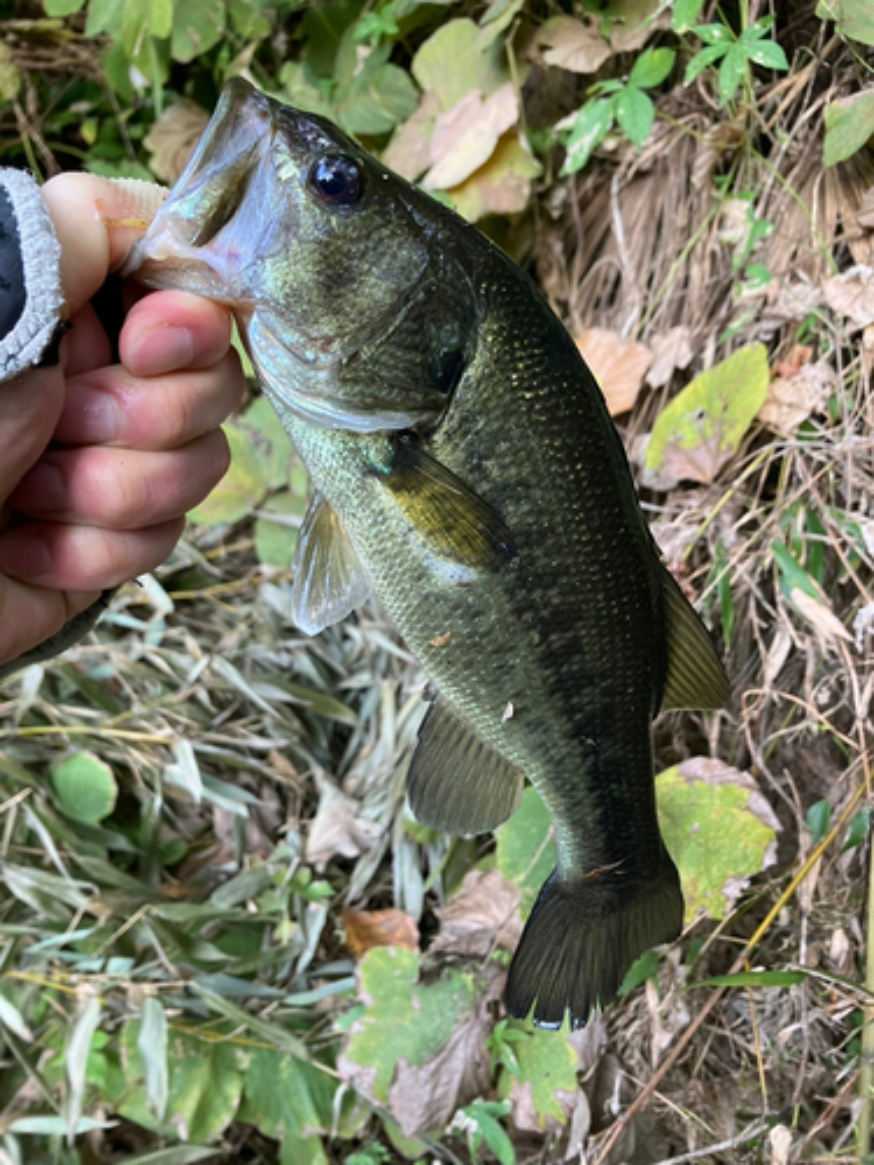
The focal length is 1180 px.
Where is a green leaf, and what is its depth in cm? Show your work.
Location: (714, 830)
Edges: (702, 758), (723, 916)
Apparent size = sqrt((723 - 702)^2 + (916 - 758)^2) = 159 px
True size: about 5.8 cm
Distance = focal length * true size / apparent size = 1180 * 5.8 / 159 = 43.0 cm
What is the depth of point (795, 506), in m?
0.461
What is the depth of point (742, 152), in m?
0.485
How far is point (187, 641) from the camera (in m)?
0.578
